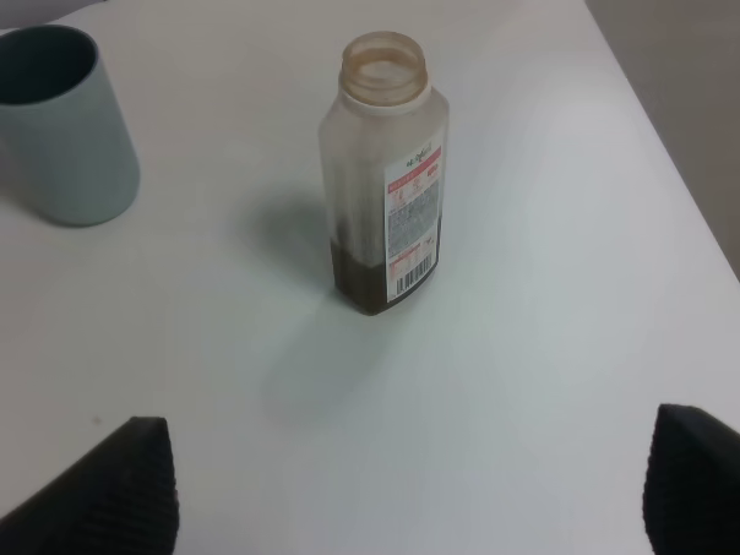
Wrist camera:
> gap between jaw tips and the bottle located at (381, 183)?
The straight-line distance between the gripper tips and the bottle located at (381, 183) is 9.2 inches.
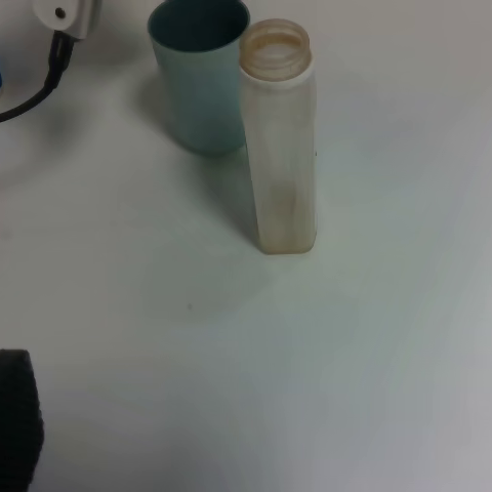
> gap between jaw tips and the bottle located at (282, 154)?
The straight-line distance between the gripper tips and the bottle located at (282, 154) is 9.2 inches.
